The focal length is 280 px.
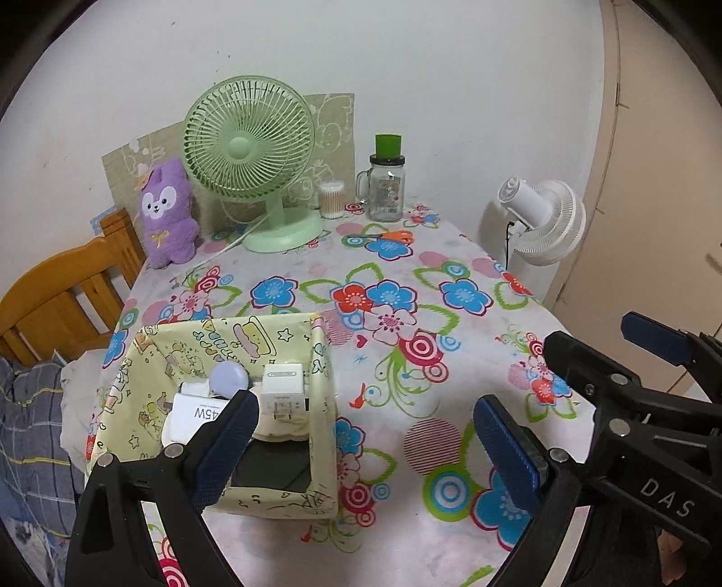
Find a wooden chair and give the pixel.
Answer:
[67, 289]

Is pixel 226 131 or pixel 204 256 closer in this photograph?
pixel 226 131

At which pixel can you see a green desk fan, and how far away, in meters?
(251, 153), 0.322 meters

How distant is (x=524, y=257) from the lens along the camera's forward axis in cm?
73.8

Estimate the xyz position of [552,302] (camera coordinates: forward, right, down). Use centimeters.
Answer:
(122.7, 99.7, -6.9)

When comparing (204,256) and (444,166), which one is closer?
(204,256)

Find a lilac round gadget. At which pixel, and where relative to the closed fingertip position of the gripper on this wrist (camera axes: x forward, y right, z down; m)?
[229,377], offset (0.111, -0.130, 0.025)

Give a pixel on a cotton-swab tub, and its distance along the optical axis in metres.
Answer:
[331,198], 0.557 metres

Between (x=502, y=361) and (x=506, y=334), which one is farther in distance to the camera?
(x=506, y=334)

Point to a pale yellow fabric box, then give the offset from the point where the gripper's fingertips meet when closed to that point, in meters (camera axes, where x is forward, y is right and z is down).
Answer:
(180,352), offset (0.107, -0.188, 0.003)

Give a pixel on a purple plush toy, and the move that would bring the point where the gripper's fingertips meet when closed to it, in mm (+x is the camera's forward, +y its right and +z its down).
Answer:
(166, 211), offset (285, -387, -238)

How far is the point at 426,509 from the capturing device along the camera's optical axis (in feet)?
0.64

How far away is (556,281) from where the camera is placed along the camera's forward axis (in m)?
1.17

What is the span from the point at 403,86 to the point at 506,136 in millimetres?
381

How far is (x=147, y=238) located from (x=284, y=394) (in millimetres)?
484

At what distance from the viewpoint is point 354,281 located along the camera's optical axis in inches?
16.54

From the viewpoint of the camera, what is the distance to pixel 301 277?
0.43m

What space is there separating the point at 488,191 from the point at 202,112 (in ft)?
2.65

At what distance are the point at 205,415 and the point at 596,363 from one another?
0.854 ft

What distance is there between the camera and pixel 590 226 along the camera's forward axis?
2.877ft

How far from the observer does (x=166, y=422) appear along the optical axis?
0.721 ft

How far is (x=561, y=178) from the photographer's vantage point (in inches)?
31.58

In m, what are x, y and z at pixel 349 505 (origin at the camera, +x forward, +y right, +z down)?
(0.200, -0.013, 0.163)
